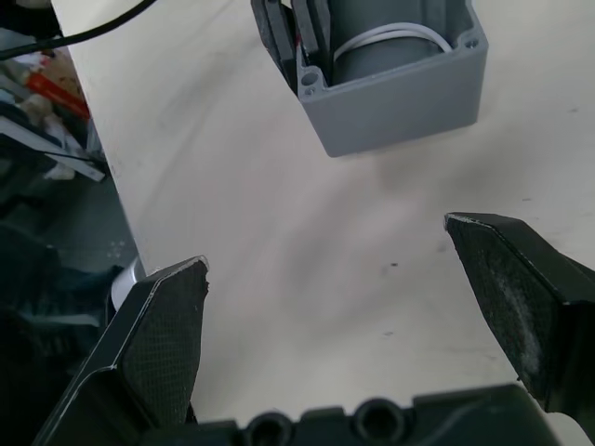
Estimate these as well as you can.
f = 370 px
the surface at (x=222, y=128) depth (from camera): 0.23m
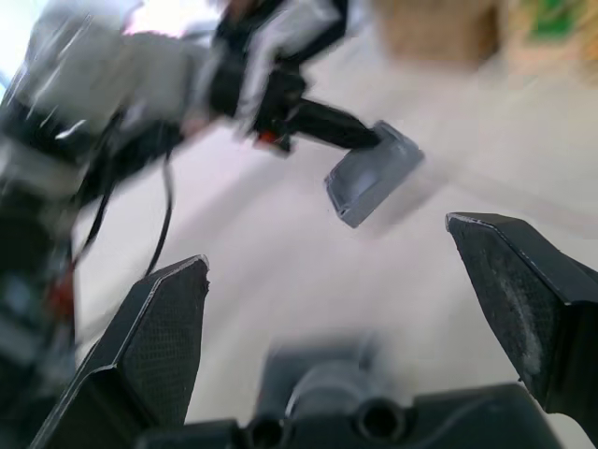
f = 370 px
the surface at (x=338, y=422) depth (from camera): 0.05m
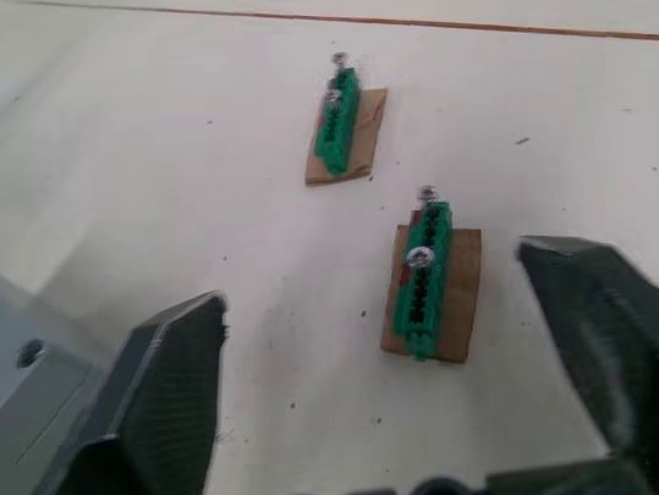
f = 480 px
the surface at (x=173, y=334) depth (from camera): 0.08m
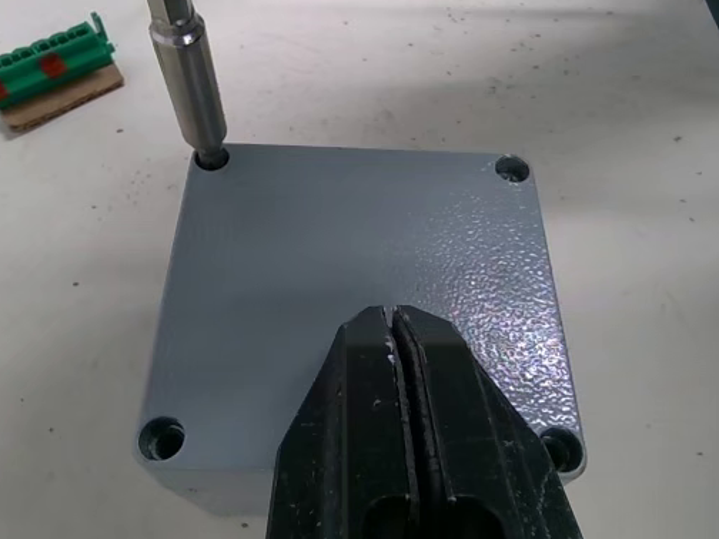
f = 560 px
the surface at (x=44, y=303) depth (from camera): 0.16m
